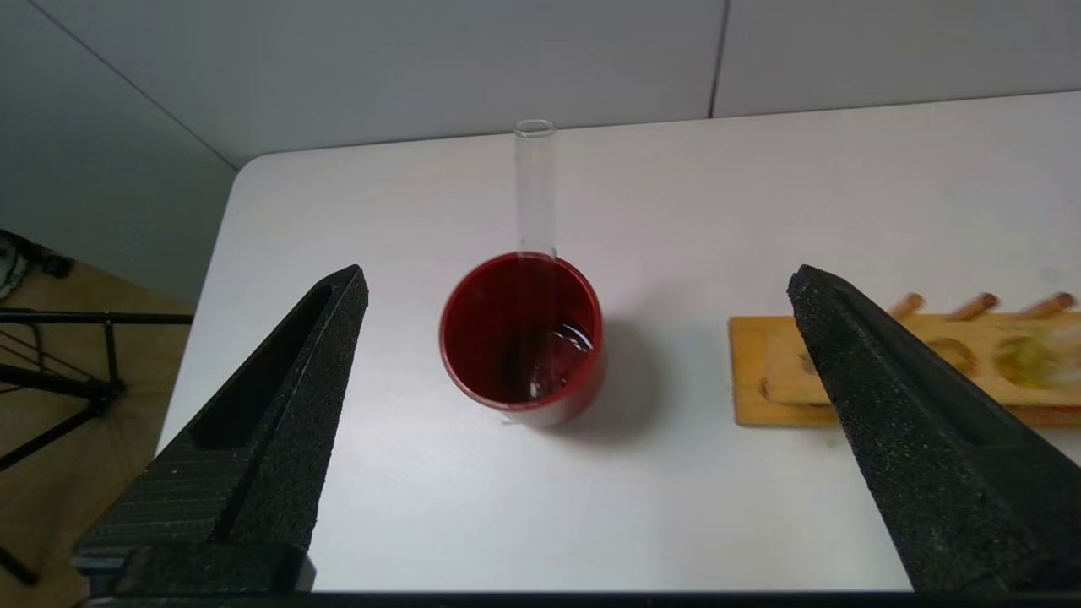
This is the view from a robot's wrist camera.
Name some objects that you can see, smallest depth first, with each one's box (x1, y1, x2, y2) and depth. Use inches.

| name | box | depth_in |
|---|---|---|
| wooden test tube rack | [729, 293, 1081, 428] | 9.5 |
| red cup | [439, 252, 606, 426] | 12.4 |
| black metal stand | [0, 309, 193, 585] | 48.1 |

